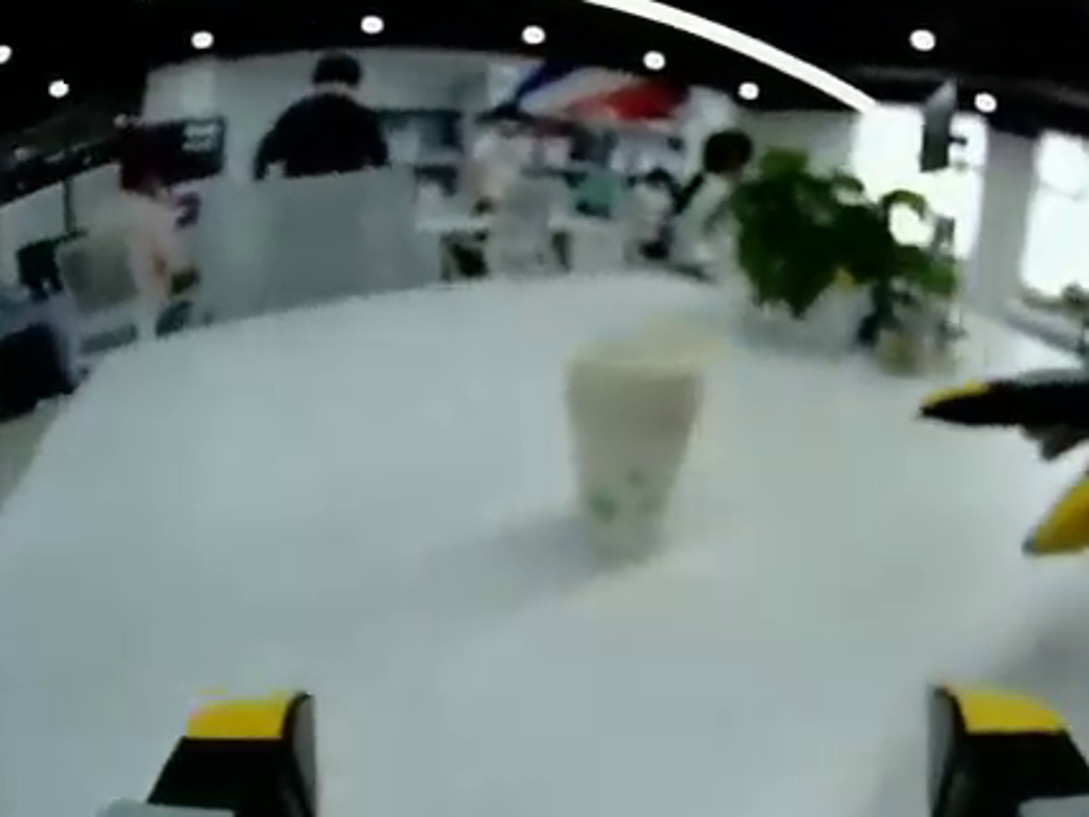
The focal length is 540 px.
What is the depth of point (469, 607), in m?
0.272
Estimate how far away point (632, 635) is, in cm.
26.3
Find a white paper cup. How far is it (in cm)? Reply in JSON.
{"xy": [629, 441], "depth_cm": 27.7}
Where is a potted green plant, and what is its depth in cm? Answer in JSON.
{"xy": [833, 235], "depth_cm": 64.9}
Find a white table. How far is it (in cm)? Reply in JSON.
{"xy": [502, 680], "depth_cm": 23.1}
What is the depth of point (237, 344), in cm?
67.2
